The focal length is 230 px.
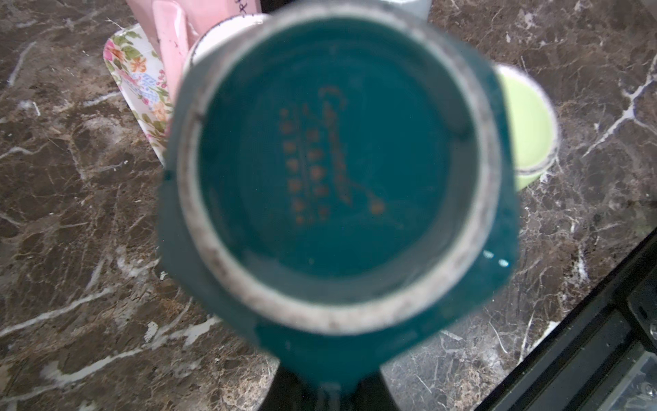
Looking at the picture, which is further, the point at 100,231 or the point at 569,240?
the point at 569,240

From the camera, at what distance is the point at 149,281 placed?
0.170 metres

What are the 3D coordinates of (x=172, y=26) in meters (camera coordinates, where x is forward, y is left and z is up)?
(0.123, 0.082, 0.090)

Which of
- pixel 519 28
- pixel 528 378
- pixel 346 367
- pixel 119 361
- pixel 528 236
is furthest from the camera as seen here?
pixel 519 28

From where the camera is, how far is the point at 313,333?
0.091m

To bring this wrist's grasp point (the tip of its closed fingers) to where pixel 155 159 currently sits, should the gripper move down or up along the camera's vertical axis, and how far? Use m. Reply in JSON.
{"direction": "up", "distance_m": 0.086}

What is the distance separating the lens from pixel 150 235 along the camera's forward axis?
0.580 feet

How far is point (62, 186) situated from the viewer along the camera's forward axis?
0.175 metres

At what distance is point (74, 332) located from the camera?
158mm

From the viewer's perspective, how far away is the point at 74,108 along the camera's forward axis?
188 millimetres

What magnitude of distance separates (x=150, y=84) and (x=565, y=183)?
0.415 meters

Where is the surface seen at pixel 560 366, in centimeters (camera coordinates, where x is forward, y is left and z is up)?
(20.2, -20.7, -13.2)

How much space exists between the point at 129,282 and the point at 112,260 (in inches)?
0.80

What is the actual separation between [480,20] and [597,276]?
28.9 cm

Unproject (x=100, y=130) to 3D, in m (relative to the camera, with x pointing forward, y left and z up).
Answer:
(0.187, 0.184, 0.058)

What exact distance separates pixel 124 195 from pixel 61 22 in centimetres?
16.1

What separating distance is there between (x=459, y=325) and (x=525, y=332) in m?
0.065

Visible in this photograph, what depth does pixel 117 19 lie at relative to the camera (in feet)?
0.686

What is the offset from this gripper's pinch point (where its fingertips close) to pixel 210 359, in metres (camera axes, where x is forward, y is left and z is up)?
(0.072, 0.083, -0.053)

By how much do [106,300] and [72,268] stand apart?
3.3 cm

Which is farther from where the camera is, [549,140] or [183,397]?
[183,397]

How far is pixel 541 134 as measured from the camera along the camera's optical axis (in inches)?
4.50

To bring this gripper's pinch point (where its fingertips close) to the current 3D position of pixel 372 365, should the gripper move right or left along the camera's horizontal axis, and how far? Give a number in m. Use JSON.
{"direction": "right", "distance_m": 0.020}

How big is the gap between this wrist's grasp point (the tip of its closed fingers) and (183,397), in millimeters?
139

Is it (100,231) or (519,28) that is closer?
(100,231)

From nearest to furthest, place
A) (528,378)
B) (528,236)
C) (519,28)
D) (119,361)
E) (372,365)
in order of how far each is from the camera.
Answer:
(372,365), (119,361), (528,378), (528,236), (519,28)

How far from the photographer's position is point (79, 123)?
186mm
